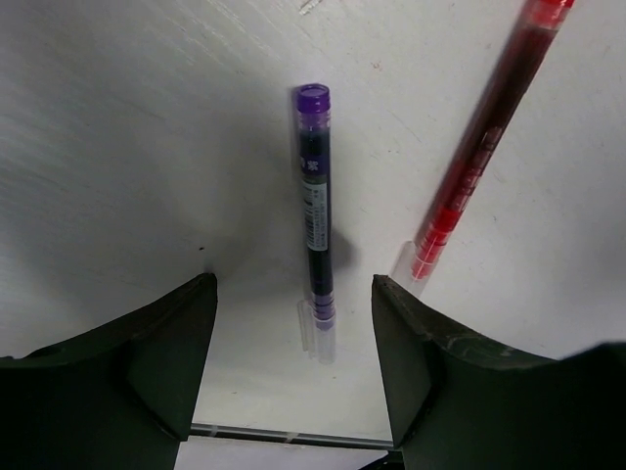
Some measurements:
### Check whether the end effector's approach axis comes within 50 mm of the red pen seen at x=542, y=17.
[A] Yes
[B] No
B

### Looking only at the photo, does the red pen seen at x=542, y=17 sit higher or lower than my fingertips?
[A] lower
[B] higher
B

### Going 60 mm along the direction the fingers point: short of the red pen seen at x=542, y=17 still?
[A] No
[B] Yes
A

